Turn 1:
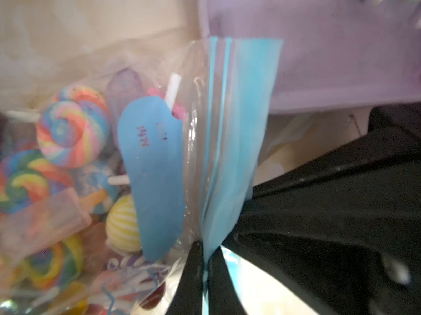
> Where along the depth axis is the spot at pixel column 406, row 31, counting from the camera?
roughly 91 millimeters
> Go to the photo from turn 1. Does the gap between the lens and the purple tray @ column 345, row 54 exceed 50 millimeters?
yes
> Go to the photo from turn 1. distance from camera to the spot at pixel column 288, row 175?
roughly 76 millimeters
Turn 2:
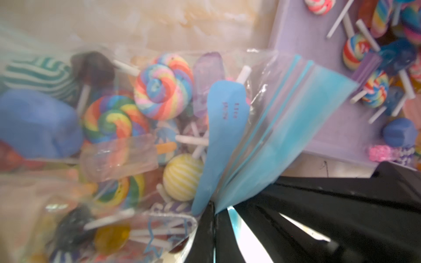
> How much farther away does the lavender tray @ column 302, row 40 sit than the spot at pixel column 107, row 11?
roughly 27 millimeters
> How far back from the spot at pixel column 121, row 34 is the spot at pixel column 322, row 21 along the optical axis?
roughly 26 millimeters
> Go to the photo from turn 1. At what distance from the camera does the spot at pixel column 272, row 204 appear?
roughly 70 millimeters
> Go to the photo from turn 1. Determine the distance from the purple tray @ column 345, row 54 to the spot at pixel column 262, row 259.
roughly 98 millimeters
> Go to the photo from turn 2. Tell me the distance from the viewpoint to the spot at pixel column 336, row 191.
roughly 68 millimeters
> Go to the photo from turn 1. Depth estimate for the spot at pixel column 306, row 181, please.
roughly 69 millimeters
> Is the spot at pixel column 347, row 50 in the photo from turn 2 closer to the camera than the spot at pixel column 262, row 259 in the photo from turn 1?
no
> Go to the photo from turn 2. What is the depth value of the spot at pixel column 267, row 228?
roughly 84 millimeters
